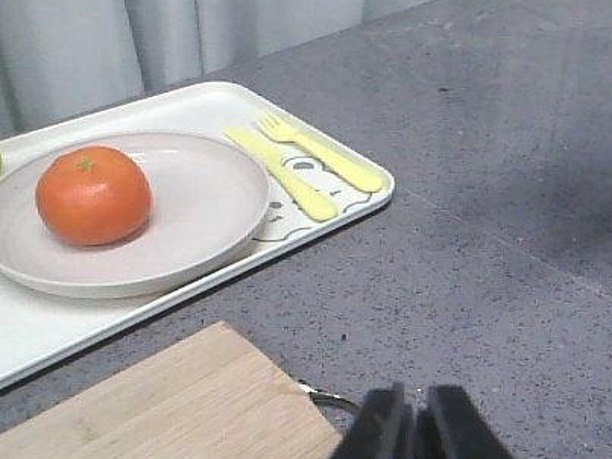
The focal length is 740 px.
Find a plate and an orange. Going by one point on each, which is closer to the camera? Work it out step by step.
Plate: pixel (211, 196), depth ≈ 58.2 cm
Orange: pixel (94, 198), depth ≈ 48.7 cm
Comparison: 48.7 < 58.2
Closer: orange
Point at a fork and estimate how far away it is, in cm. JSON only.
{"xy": [272, 125], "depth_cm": 66.8}
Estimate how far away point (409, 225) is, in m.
0.56
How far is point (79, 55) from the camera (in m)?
0.68
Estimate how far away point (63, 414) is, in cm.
38.8
